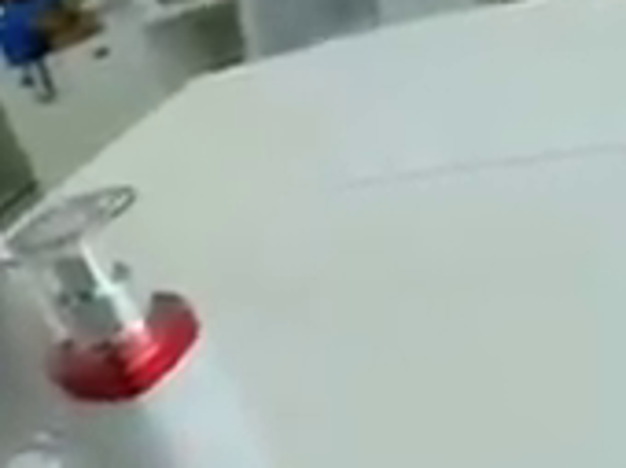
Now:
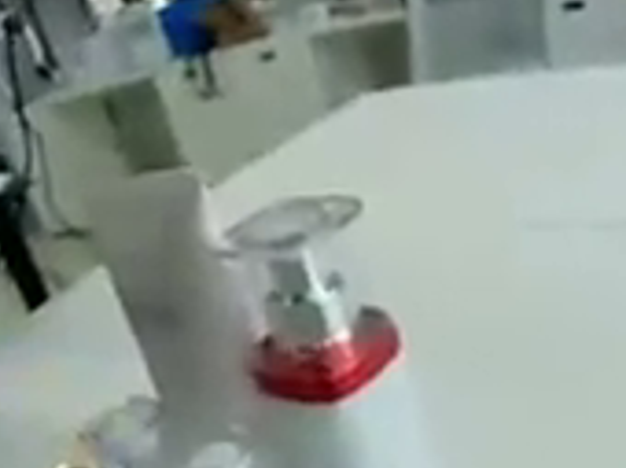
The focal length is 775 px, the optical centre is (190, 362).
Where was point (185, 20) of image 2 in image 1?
[21, 26]
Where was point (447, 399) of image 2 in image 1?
[290, 371]
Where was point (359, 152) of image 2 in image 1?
[178, 137]
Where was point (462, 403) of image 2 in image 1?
[305, 372]
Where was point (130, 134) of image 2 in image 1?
out of view
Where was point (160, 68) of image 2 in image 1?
out of view
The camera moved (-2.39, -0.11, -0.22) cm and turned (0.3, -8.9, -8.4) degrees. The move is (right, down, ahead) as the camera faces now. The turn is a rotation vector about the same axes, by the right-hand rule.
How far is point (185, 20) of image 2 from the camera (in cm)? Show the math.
Match in image 1: (21, 26)
Lens distortion: too large to triangulate
Depth by eye ≈ 319.6 cm
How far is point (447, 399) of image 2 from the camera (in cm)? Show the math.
Match in image 1: (290, 371)
Lens distortion: too large to triangulate
Depth by eye ≈ 40.7 cm
